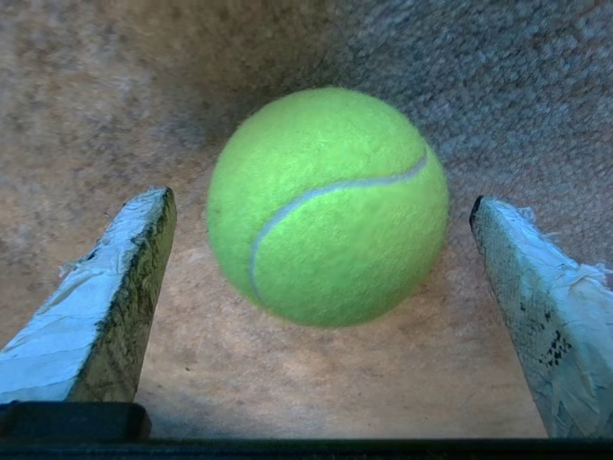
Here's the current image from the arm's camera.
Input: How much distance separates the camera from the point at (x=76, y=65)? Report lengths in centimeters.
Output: 12.8
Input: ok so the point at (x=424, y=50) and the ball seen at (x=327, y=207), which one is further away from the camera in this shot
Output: point at (x=424, y=50)
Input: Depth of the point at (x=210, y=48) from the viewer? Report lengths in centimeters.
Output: 12.2
